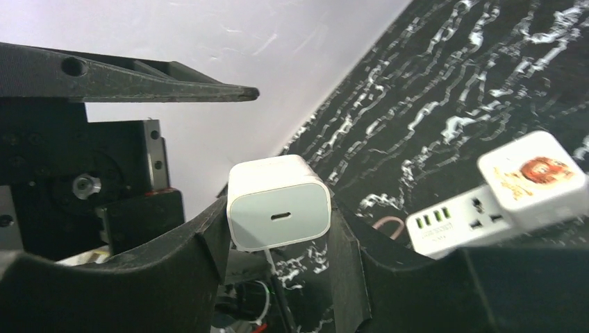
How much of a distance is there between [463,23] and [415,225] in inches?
12.53

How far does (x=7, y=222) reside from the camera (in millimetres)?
142

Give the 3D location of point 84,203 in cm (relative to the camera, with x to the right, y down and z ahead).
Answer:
(-12.0, 1.9, 17.0)

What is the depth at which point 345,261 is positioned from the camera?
8.9cm

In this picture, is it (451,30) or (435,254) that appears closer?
(435,254)

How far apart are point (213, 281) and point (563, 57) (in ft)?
1.41

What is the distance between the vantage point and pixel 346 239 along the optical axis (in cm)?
9.0

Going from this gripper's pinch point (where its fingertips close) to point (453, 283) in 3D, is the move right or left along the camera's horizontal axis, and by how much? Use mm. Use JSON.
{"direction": "right", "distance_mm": 28}

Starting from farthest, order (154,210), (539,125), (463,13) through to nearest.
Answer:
(463,13) → (539,125) → (154,210)

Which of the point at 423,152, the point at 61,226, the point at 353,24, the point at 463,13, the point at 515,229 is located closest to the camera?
the point at 61,226

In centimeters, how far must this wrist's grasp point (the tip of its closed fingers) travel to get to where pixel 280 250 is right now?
40.1

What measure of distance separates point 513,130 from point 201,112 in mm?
518

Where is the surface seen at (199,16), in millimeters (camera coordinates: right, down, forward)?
(-160, -256, 501)

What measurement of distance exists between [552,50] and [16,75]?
477 mm

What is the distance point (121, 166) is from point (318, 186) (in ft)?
0.45

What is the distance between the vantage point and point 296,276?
1.576 feet

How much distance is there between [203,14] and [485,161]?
47.3cm

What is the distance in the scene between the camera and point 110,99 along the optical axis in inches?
5.39

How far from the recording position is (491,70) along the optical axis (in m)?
0.39

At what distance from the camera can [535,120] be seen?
327 mm

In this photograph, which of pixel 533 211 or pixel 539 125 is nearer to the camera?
pixel 533 211

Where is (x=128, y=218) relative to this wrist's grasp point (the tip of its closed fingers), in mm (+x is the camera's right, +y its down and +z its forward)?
(-92, 12, 31)

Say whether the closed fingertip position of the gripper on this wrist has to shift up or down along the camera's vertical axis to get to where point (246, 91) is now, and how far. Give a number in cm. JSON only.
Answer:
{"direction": "up", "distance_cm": 5.5}

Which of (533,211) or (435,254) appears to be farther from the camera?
(435,254)

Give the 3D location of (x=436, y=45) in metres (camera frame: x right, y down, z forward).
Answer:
(0.219, -0.192, 0.462)

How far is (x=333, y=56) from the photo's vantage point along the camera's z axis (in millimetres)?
625

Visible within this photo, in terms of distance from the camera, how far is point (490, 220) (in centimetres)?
29.4
